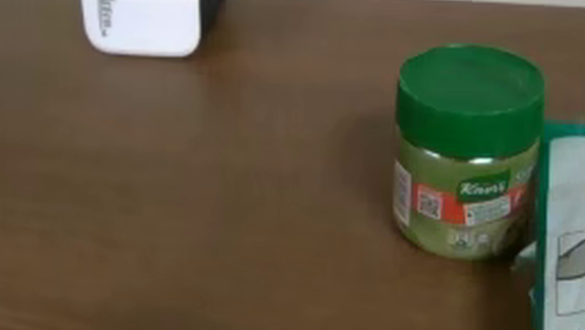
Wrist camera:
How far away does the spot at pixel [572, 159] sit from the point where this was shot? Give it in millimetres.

I'd say 320 mm.

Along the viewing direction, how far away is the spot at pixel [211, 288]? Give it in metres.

About 0.351 m from the camera.

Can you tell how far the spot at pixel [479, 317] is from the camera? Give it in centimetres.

Its depth is about 32.6 cm.

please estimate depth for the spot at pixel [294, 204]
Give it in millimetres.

The depth is 398 mm.

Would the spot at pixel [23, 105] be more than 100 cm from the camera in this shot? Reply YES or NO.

NO

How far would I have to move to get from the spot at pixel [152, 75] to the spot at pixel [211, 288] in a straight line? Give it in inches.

Roughly 8.6 in.

